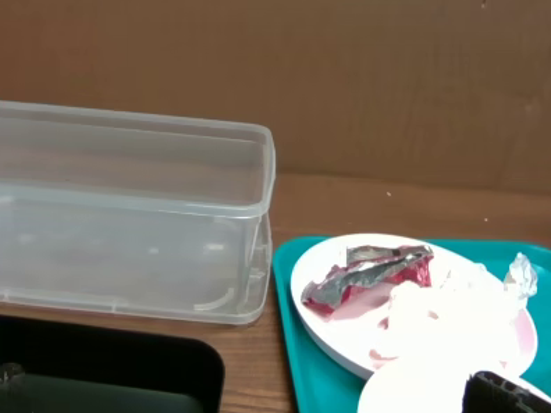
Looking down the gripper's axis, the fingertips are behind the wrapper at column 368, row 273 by 22.7 centimetres.
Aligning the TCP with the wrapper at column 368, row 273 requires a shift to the right.
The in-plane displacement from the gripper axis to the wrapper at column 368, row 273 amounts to 9.2 centimetres right and 11.1 centimetres down.
